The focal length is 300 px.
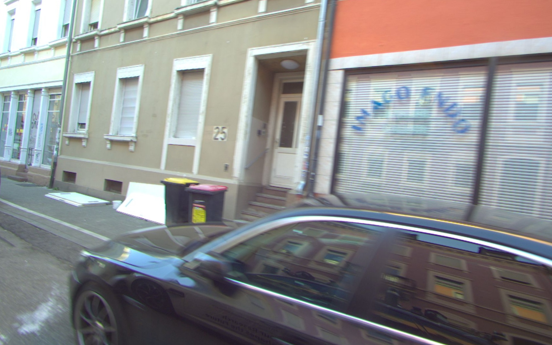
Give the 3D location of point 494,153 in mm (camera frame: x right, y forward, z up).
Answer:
(3179, 4369, 260)

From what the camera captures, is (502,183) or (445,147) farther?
(445,147)

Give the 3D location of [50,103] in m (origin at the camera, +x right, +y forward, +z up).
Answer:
(-8.92, 11.83, 2.60)

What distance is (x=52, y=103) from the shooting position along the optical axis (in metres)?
11.9

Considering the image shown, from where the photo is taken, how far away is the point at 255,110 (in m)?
6.75

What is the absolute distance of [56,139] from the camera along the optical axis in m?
10.4

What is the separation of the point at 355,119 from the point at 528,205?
109 inches

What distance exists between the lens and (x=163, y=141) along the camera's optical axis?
308 inches

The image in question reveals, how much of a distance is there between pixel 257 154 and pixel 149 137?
128 inches

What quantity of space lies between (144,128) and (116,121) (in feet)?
4.89

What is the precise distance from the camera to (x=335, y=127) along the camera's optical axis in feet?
17.9

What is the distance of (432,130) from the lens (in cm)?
475

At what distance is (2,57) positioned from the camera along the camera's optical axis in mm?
13643

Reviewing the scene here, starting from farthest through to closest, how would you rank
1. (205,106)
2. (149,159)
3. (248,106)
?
(149,159) → (205,106) → (248,106)

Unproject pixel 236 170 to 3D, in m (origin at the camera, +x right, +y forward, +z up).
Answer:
(-0.86, 6.50, 0.04)

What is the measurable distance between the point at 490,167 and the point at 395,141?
138 cm

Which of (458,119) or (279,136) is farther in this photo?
(279,136)

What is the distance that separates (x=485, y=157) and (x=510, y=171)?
392 mm

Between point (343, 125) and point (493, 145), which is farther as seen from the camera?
point (343, 125)

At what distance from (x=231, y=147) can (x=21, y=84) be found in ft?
38.8

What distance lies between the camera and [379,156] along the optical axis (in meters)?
5.20

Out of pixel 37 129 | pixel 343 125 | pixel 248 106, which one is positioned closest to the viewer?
pixel 343 125

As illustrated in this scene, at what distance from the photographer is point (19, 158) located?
39.7ft
